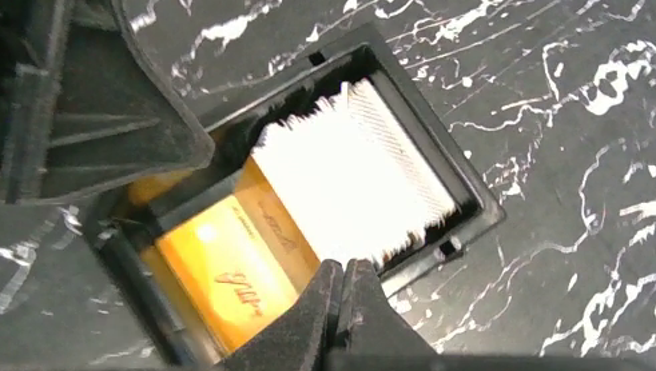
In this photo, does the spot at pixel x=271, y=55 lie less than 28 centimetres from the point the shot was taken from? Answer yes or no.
no
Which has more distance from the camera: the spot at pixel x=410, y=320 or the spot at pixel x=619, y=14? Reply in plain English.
Of the spot at pixel x=619, y=14 and the spot at pixel x=410, y=320, the more distant from the viewpoint is the spot at pixel x=619, y=14.
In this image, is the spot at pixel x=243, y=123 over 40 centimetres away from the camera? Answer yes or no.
no
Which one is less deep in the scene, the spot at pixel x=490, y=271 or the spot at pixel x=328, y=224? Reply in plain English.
Of the spot at pixel x=328, y=224 and the spot at pixel x=490, y=271, the one nearer the lens is the spot at pixel x=328, y=224.
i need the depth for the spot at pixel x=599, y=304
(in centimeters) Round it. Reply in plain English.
The spot at pixel x=599, y=304 has a depth from the camera of 34 centimetres.
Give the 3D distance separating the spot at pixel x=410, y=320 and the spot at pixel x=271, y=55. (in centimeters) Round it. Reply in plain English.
The distance separating the spot at pixel x=410, y=320 and the spot at pixel x=271, y=55 is roughly 18 centimetres.
